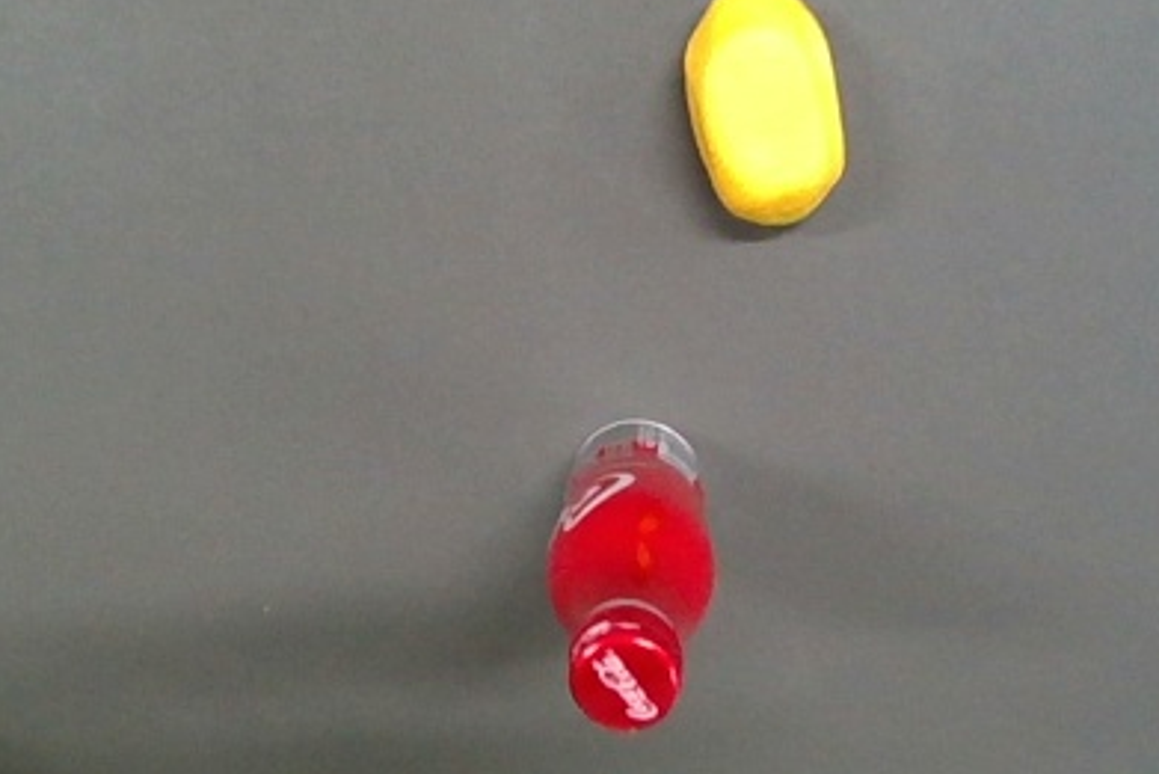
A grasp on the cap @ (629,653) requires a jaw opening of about 0.026 m.
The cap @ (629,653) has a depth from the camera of 0.274 m.
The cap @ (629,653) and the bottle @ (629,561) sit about 0.041 m from each other.
